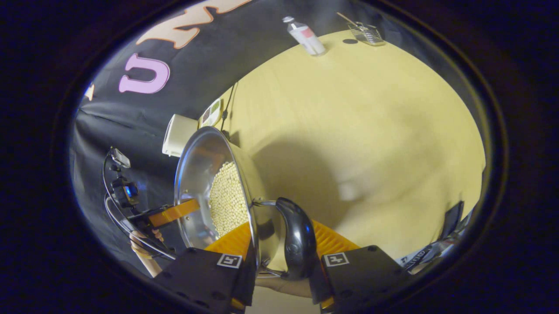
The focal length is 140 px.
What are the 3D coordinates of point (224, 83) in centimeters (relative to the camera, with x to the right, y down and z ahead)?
(-25.0, -39.4, 50.9)

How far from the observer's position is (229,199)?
21.4 centimetres

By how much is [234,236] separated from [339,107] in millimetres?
303

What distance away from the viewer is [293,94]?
1.094 ft

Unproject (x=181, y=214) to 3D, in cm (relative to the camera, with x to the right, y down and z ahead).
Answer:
(-20.6, 12.9, 21.8)

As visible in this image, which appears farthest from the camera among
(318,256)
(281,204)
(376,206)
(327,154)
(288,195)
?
(288,195)

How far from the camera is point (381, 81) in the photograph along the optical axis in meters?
0.200

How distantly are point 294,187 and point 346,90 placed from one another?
0.272m

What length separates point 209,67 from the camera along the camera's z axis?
1.264ft

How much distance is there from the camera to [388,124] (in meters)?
0.195

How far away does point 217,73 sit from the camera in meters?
0.432

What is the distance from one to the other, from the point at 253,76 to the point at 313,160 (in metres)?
0.470

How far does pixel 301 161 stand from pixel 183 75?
604mm

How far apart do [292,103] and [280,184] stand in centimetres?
22.9

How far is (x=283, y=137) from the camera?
1.064 ft

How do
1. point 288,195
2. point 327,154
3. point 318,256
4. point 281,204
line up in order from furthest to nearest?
1. point 288,195
2. point 327,154
3. point 281,204
4. point 318,256

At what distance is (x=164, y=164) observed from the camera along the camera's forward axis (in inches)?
25.93

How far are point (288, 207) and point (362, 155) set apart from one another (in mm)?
193

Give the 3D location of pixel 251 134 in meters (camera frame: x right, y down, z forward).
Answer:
(-0.082, -0.088, 0.396)

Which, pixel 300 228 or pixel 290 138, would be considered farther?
pixel 290 138

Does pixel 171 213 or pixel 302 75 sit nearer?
pixel 171 213

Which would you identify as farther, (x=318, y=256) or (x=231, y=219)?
(x=231, y=219)

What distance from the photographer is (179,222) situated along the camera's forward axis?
0.744 ft
